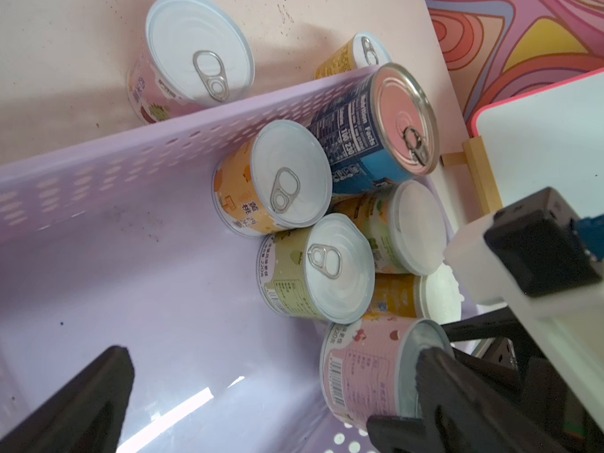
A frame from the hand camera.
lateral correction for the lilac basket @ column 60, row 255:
left
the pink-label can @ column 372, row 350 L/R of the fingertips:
right
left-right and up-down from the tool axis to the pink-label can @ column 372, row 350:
right 6.6 cm and down 9.0 cm
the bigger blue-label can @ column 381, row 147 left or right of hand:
right
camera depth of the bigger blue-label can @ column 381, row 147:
20.8 cm
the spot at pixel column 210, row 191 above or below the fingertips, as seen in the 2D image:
above
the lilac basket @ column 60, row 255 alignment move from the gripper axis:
left 12.6 cm and down 2.3 cm
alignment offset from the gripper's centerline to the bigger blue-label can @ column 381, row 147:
right 7.4 cm and up 2.1 cm
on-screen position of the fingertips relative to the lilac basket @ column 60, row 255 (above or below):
below
